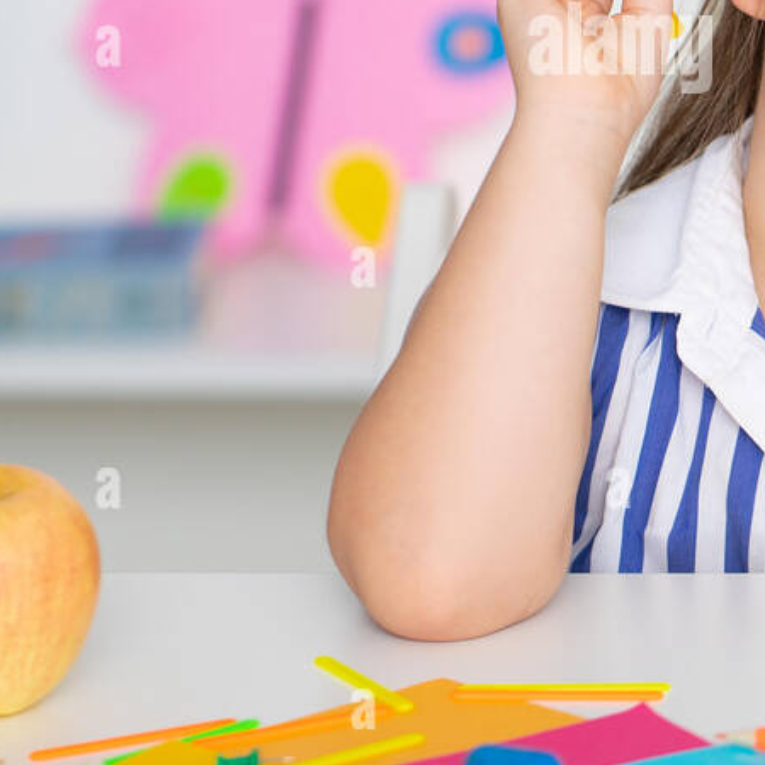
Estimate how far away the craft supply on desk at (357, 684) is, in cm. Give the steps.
Endpoints: (314, 657), (410, 710)
Real size ≈ 3.8 cm
Size in the image = sqrt((410 - 314)^2 + (710 - 657)^2) = 110 px
Focal length ≈ 2110 px
Distance = focal length * real size / size in the image = 2110 * 3.8 / 110 = 72.9 cm
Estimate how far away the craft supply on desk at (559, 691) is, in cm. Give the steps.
Endpoints: (451, 694), (668, 691)
Real size ≈ 7.4 cm
Size in the image = sqrt((668 - 451)^2 + (694 - 691)^2) = 217 px
Distance = focal length * real size / size in the image = 2110 * 7.4 / 217 = 72.0 cm
